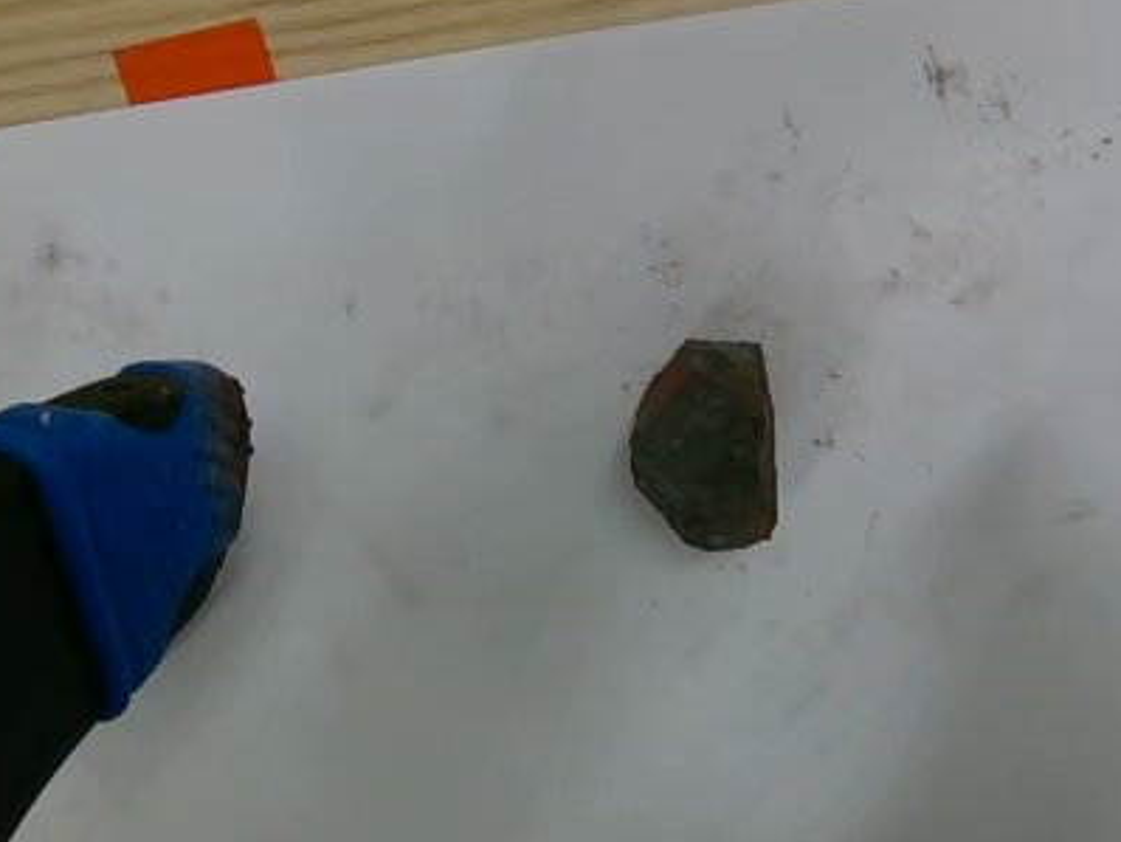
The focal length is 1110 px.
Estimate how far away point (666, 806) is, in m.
0.174
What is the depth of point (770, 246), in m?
0.149
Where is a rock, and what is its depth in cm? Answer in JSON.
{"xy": [705, 440], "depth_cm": 13.9}
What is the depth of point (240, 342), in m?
0.155
